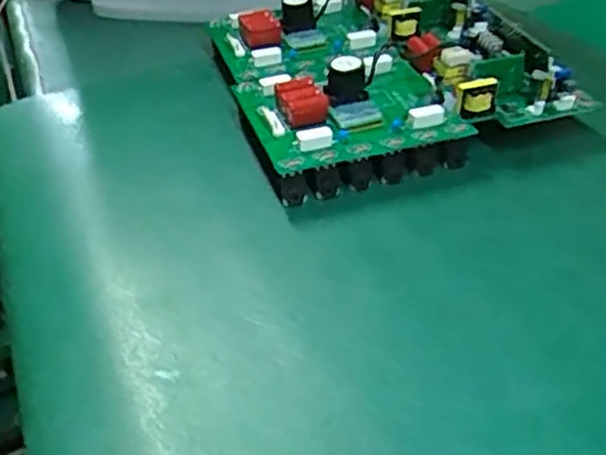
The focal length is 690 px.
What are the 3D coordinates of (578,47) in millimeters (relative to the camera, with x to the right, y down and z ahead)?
(236, -154, 610)

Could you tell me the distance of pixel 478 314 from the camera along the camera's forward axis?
37.2 cm

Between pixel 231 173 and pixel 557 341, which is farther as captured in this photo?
pixel 231 173

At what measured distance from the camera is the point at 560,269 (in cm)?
39.6

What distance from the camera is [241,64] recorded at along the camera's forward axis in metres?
0.545

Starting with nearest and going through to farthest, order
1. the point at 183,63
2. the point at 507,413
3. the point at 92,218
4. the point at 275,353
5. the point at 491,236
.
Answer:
the point at 507,413 → the point at 275,353 → the point at 491,236 → the point at 92,218 → the point at 183,63

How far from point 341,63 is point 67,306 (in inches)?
9.33

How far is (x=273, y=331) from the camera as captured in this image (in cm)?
37.0

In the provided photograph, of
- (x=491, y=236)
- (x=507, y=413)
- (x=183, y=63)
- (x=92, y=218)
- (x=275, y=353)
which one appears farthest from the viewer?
(x=183, y=63)

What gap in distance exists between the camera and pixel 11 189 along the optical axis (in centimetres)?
49.1

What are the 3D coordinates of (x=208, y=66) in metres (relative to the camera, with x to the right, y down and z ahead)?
(-0.083, -0.140, 0.606)

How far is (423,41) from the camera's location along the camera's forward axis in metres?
0.514

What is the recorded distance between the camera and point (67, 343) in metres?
0.364

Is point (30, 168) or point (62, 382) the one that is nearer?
point (62, 382)

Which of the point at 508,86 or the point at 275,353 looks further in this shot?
the point at 508,86

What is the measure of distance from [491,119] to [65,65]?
37.7cm

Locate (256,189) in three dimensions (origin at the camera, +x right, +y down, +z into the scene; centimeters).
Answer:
(-3.2, -2.6, 47.3)

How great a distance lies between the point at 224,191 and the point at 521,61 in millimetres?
225

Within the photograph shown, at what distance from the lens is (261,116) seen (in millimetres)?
474

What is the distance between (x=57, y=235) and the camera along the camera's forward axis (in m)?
0.447

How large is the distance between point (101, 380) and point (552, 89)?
347mm

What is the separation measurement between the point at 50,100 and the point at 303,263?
31.0cm

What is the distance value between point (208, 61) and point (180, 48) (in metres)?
0.057
